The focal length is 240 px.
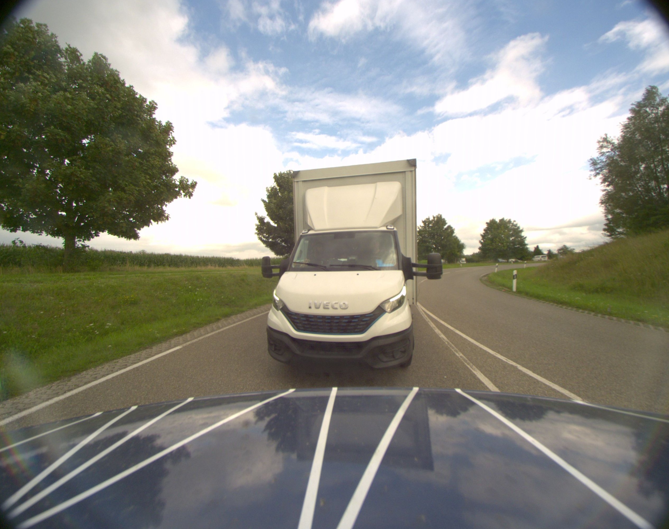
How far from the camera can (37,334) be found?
16.6ft

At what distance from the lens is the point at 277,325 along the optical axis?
9.80 feet

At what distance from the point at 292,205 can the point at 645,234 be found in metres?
24.1

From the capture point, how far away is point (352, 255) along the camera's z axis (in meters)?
4.75

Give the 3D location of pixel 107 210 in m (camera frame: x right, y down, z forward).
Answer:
(-9.33, -2.22, 9.96)

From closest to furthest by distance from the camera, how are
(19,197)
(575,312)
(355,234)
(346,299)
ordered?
(346,299), (355,234), (575,312), (19,197)

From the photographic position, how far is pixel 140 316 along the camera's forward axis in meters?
6.88

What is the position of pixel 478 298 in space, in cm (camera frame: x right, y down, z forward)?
(652, 152, 1077)

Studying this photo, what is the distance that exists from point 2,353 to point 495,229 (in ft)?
227

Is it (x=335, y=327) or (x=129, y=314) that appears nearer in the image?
(x=335, y=327)

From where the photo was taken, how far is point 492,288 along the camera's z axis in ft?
46.8

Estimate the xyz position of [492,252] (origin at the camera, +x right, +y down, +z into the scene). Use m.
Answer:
(41.37, -3.02, 62.36)

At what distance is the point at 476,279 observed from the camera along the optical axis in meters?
19.6

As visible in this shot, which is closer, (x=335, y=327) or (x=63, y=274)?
(x=335, y=327)

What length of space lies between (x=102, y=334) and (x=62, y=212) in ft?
29.3

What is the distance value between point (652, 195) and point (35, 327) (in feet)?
101

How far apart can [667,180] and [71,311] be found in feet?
95.6

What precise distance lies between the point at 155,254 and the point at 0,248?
937 cm

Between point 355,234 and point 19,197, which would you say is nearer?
point 355,234

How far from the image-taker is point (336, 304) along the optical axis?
285cm

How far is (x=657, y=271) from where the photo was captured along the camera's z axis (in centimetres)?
1016

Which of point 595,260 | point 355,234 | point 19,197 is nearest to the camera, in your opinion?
point 355,234

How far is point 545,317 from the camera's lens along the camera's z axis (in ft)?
23.7
